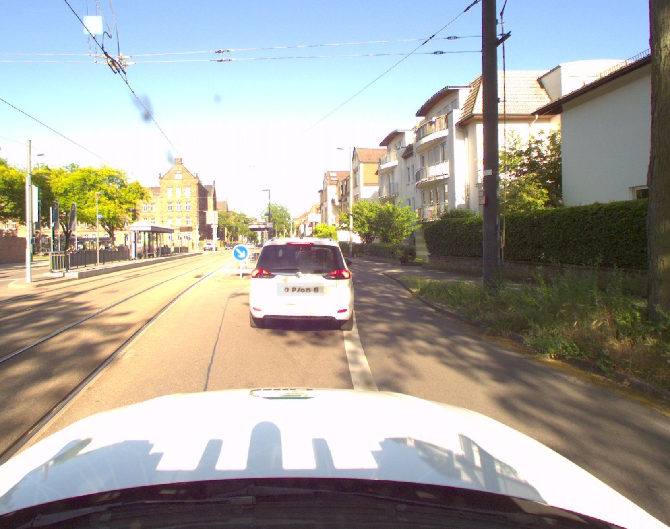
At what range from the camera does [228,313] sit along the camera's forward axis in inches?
322

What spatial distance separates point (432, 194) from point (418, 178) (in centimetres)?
156

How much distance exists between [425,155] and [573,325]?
84.9ft

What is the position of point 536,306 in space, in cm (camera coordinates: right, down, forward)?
(302, 61, 665)

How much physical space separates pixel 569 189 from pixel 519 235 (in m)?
6.92

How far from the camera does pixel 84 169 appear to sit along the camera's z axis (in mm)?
47000

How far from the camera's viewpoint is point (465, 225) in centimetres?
1648

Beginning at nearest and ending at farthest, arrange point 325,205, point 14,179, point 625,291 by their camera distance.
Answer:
1. point 625,291
2. point 14,179
3. point 325,205

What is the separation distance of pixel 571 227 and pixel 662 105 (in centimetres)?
649

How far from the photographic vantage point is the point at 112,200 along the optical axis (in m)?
51.6

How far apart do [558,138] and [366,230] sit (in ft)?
54.1

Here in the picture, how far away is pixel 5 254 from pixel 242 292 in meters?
28.1

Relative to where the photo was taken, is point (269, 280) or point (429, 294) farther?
point (429, 294)

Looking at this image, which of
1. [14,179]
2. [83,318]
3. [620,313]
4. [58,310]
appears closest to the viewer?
[620,313]

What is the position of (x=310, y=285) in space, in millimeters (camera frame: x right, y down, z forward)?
(-465, 343, 6630)

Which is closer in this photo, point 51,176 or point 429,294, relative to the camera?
point 429,294

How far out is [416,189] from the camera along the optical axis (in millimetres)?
32158

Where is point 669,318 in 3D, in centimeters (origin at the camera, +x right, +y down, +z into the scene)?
(382, 60, 527)

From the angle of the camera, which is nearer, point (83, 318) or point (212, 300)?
point (83, 318)

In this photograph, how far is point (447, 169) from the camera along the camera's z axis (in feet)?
87.4

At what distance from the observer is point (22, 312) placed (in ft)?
27.3

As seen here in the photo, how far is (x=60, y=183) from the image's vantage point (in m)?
47.0

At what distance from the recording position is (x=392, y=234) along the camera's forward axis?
2991 centimetres
